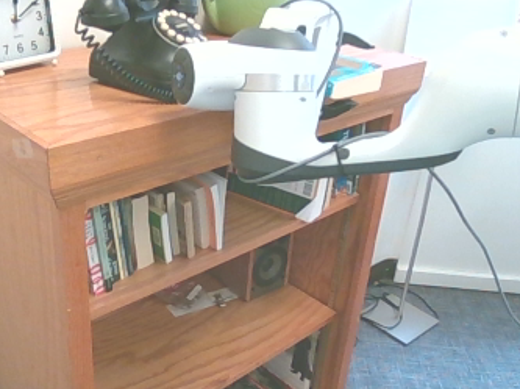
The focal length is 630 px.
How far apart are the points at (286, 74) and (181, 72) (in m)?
0.133
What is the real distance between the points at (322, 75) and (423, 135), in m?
0.287
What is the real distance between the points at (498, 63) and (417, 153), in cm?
11.5
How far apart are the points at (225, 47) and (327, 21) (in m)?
0.198
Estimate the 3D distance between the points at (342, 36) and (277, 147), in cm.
27.8
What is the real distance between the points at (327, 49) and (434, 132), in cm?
29.3
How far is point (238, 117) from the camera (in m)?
0.736
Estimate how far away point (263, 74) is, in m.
0.699
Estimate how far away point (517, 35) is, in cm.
58.1
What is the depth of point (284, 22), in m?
0.816
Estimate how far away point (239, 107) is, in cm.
73.0
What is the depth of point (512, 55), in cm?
57.3
